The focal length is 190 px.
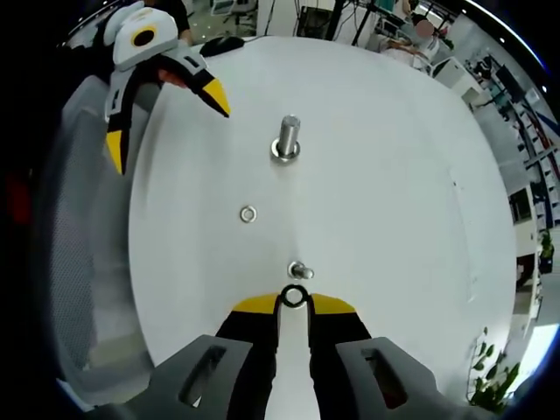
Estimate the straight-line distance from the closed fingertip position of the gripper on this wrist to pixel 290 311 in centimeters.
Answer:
8.1

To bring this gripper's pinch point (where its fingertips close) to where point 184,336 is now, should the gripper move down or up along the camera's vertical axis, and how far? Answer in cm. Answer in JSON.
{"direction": "down", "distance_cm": 8.8}

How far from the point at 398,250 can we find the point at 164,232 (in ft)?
1.023

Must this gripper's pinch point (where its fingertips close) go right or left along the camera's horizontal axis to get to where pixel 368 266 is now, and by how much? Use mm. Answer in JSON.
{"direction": "right", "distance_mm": 101}

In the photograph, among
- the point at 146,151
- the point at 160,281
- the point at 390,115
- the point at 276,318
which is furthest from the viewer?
the point at 390,115

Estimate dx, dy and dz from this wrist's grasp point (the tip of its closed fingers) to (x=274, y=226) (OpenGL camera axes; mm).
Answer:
(-18, 48, -87)

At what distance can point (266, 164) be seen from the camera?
0.231m

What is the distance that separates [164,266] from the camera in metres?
0.186

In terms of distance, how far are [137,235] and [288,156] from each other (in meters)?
0.225

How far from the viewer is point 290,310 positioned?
191mm

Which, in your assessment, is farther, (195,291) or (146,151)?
(146,151)

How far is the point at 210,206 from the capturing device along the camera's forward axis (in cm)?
21.0

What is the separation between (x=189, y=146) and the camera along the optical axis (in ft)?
0.744

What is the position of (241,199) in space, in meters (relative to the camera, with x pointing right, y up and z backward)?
(-0.053, 0.018, -0.217)

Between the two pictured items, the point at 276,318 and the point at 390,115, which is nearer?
the point at 276,318

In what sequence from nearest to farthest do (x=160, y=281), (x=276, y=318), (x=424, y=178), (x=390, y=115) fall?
(x=276, y=318) < (x=160, y=281) < (x=424, y=178) < (x=390, y=115)

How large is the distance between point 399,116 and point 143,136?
48.5 cm

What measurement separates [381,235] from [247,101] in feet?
0.943

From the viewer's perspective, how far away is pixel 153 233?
193 mm

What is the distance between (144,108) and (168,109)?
0.059m

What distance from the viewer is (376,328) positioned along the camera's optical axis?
0.193 metres

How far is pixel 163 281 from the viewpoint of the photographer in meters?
0.181

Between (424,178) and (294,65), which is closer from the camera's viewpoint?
(424,178)

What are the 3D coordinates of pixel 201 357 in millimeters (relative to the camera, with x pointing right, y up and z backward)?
(-30, -51, -47)

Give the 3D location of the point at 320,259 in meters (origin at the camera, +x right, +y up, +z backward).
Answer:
(0.040, -0.052, -0.209)

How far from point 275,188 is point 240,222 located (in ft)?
0.193

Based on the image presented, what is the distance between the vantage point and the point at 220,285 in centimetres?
19.0
